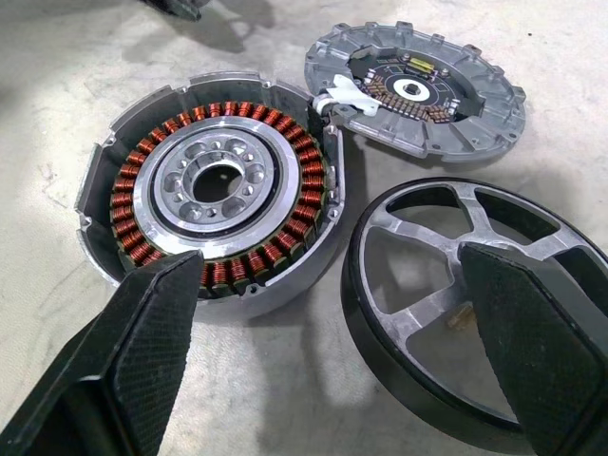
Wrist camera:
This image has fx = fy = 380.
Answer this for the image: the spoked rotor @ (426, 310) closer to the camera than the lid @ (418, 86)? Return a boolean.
True

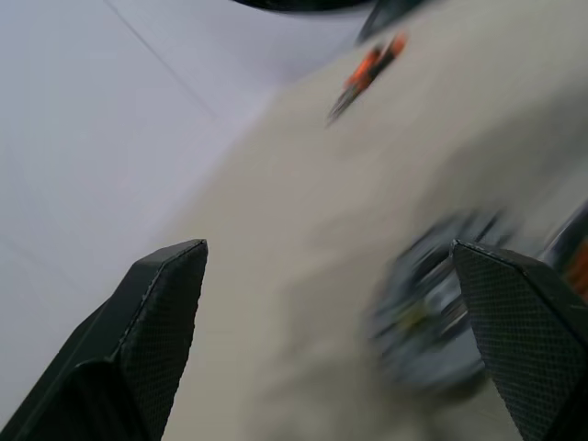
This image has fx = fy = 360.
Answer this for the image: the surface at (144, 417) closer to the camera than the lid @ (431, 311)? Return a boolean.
True

